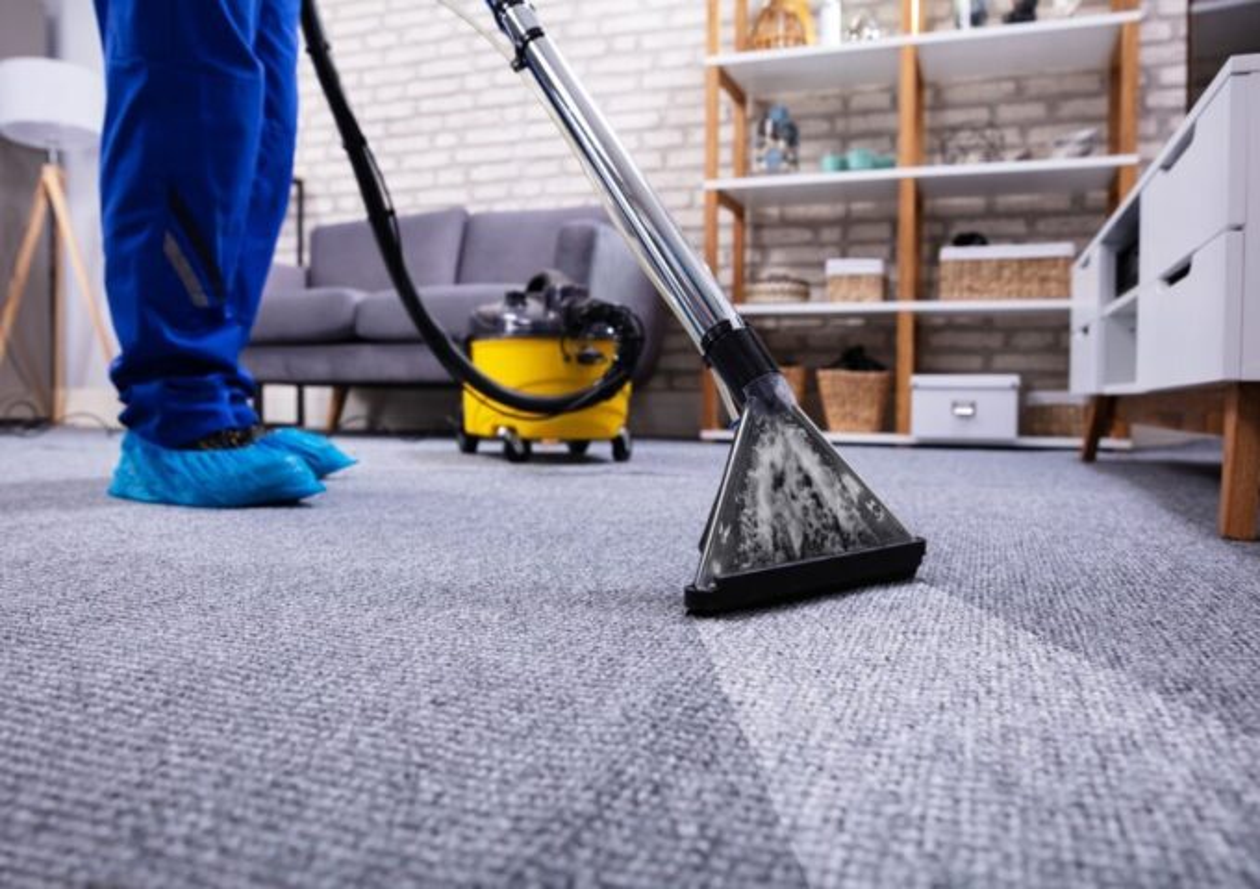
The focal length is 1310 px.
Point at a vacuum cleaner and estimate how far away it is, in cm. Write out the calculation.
Pixel: (549, 365)
Opposite edges: (504, 454), (588, 293)
Size in the image = √((588 − 504)² + (454 − 293)²) = 182 px
True size ≈ 38.6 cm
Distance = focal length × true size / size in the image = 1310 × 38.6 / 182 = 277.8 cm
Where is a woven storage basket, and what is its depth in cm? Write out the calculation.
Pixel: (1007, 273)
Opposite edges: (942, 275), (1070, 271)
Size in the image = √((1070 − 942)² + (275 − 271)²) = 128 px
True size ≈ 34.2 cm
Distance = focal length × true size / size in the image = 1310 × 34.2 / 128 = 350.0 cm
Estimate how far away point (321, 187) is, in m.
4.83
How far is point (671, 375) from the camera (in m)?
4.23
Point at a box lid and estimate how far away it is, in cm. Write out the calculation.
Pixel: (1010, 252)
Opposite edges: (942, 254), (1075, 250)
Size in the image = √((1075 − 942)² + (254 − 250)²) = 133 px
True size ≈ 35.3 cm
Distance = focal length × true size / size in the image = 1310 × 35.3 / 133 = 347.7 cm
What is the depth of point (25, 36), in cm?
494.6
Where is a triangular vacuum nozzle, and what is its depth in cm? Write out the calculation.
Pixel: (793, 515)
Opposite edges: (745, 393), (823, 593)
Size in the image = √((823 − 745)² + (593 − 393)²) = 215 px
True size ≈ 24.8 cm
Distance = focal length × true size / size in the image = 1310 × 24.8 / 215 = 151.1 cm
